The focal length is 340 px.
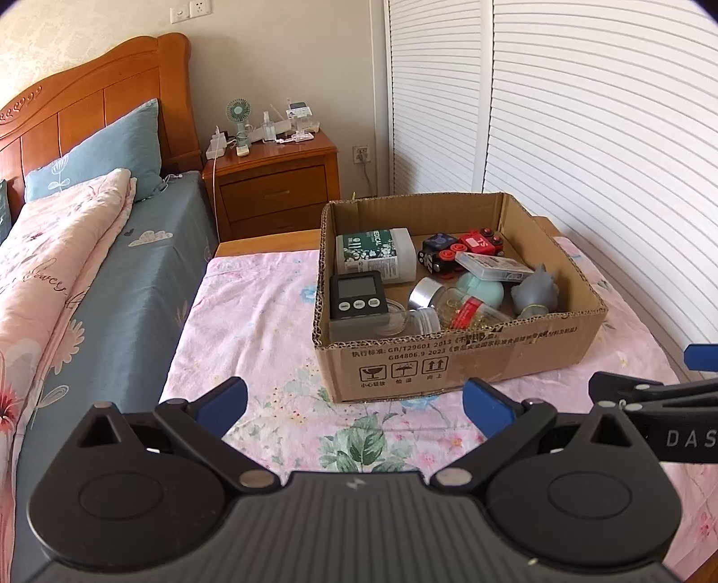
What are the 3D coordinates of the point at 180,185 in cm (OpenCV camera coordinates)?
(-58.7, -39.0, 97.0)

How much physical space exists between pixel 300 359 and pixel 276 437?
0.275ft

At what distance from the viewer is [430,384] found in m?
0.263

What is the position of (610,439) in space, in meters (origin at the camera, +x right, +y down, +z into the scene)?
(0.072, 0.039, 0.067)

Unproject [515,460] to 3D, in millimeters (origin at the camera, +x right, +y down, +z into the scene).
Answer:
(38, 38, 67)

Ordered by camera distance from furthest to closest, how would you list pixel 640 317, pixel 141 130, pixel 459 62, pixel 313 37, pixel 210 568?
1. pixel 313 37
2. pixel 141 130
3. pixel 459 62
4. pixel 640 317
5. pixel 210 568

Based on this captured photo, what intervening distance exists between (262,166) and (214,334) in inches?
33.14

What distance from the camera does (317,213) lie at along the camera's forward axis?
3.939ft

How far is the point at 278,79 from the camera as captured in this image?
1151mm

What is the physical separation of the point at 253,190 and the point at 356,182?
64.7cm

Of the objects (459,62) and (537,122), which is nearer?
(537,122)

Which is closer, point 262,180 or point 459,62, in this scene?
point 459,62

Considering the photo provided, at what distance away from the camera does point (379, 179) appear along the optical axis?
1.575 metres

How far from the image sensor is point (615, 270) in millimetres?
452

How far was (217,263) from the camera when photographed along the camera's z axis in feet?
1.462

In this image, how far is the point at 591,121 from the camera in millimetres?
404

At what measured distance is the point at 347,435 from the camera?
0.831 ft

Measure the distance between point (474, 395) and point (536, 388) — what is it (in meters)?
0.192

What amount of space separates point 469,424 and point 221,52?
147.8cm

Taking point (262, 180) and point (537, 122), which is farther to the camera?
point (262, 180)

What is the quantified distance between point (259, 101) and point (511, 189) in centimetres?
108.2

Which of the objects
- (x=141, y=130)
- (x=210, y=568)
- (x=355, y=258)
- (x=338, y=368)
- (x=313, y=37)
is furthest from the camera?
(x=313, y=37)

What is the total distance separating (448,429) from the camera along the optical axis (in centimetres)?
25.0
